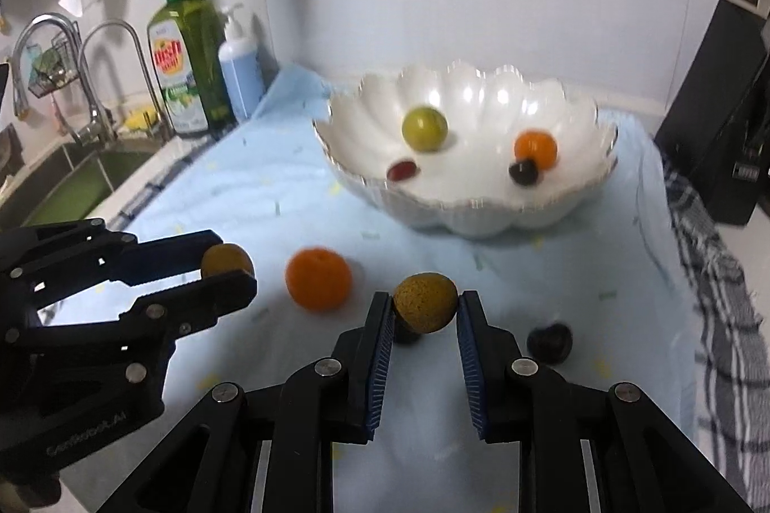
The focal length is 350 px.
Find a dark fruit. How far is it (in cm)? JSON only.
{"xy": [549, 345], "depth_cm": 18.4}
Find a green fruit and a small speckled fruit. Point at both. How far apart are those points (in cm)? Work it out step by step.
Green fruit: pixel (424, 129), depth ≈ 34.2 cm
Small speckled fruit: pixel (424, 298), depth ≈ 11.3 cm
Offset in the image plane ≈ 10.9 cm
Depth offset = 34.2 - 11.3 = 22.9 cm
Distance = √(offset in the image plane² + depth offset²) = √(10.9² + 22.9²) = 25.4 cm
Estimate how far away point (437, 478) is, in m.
0.141
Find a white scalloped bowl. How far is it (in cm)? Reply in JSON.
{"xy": [465, 189], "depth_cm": 31.9}
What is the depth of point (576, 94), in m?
0.421
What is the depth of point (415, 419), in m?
0.168
